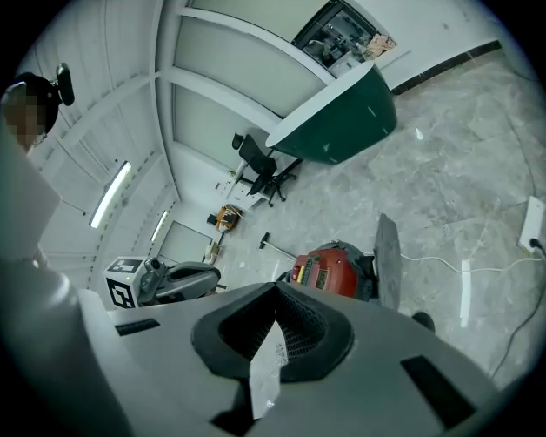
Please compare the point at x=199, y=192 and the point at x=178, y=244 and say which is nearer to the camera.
The point at x=199, y=192.
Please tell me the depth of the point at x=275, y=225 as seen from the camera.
182 centimeters.
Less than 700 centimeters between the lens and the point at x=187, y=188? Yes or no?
Yes.
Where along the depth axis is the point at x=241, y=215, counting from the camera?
424 centimeters.
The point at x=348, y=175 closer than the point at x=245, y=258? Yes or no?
Yes.
